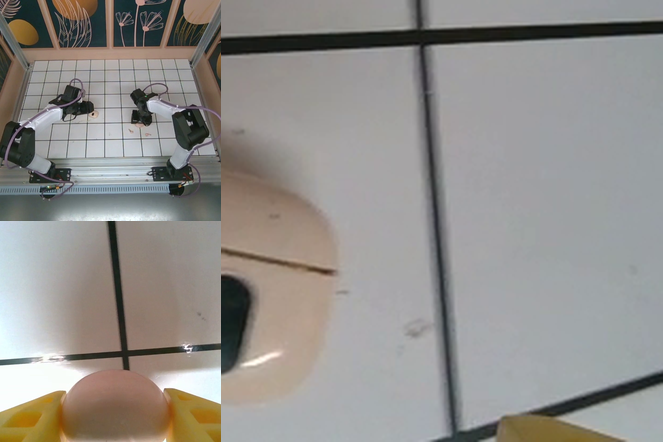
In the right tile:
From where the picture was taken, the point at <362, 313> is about 19.9 centimeters away.
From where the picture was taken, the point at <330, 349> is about 19.5 centimeters away.
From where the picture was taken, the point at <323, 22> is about 18.8 centimeters away.
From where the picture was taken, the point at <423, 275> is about 20.9 centimeters away.
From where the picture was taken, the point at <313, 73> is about 18.7 centimeters away.
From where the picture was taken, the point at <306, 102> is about 18.7 centimeters away.
